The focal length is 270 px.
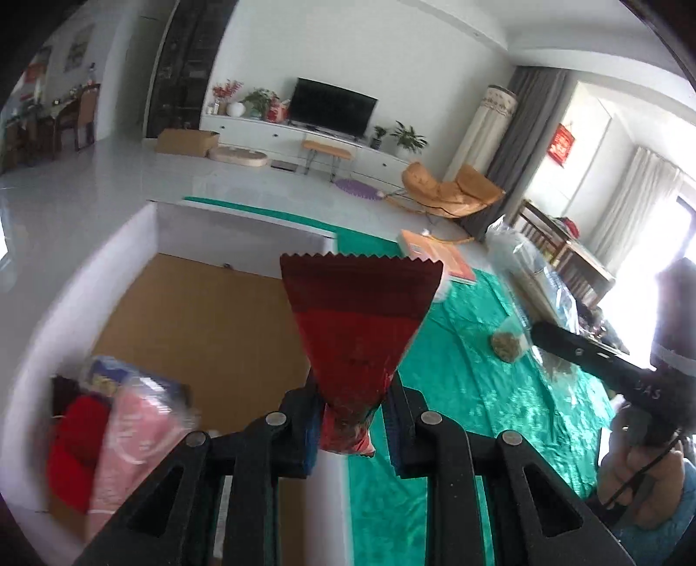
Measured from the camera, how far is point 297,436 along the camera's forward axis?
0.07 meters

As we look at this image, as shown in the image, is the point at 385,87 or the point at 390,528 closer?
the point at 390,528

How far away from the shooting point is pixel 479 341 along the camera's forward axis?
1.583 ft

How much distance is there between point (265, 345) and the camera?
315mm

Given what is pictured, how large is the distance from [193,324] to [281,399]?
14.4 cm

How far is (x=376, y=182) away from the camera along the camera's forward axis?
2693 millimetres

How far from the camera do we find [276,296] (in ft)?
1.25

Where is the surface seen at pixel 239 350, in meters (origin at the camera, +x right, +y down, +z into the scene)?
(-0.134, 0.060, 0.294)

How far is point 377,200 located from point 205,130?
1964 mm

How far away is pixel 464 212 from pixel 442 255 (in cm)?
160.5

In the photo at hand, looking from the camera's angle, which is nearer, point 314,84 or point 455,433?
point 455,433

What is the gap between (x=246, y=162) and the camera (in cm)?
210.3

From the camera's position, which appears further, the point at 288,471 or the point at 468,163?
the point at 468,163

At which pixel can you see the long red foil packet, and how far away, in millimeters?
(355, 335), 79 millimeters

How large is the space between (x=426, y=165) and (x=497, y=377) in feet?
9.47

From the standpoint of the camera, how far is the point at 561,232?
1732 millimetres

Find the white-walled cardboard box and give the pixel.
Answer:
(205, 322)

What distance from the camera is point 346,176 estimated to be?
8.575ft

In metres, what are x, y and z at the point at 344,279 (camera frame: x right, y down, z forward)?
(-0.002, -0.006, 0.076)
